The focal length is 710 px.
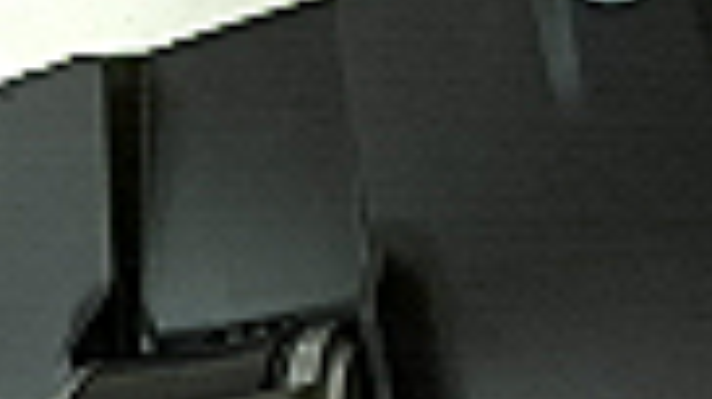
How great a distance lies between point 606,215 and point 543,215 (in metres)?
0.033

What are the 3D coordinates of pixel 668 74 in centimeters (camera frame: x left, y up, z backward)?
(-17.0, 6.8, -38.1)

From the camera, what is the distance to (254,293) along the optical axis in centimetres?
47.9

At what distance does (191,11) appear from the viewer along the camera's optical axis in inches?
31.76

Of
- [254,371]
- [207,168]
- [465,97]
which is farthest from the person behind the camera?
[207,168]

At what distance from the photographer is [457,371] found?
38.3 centimetres

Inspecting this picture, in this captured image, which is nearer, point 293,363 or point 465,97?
point 293,363

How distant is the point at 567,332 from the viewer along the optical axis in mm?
373

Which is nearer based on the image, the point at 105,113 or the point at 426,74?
the point at 426,74

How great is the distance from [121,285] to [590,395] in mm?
320

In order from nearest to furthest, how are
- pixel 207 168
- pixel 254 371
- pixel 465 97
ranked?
pixel 254 371 < pixel 465 97 < pixel 207 168

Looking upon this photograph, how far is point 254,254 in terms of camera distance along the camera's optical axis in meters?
0.486

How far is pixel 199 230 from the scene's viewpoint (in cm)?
50.5

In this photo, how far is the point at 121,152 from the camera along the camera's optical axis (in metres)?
0.525

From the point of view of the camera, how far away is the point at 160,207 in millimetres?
516

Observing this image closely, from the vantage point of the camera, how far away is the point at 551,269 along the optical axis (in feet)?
1.250

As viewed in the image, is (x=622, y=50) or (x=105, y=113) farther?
(x=105, y=113)

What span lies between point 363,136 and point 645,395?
213 millimetres

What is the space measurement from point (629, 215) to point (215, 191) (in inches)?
11.02

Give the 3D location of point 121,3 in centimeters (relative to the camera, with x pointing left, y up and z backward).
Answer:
(27.4, 22.9, -83.9)

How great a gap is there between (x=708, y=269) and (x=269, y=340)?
0.751 ft

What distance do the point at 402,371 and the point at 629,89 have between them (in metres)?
0.200

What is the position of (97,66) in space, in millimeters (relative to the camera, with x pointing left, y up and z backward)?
(192, 99, -534)
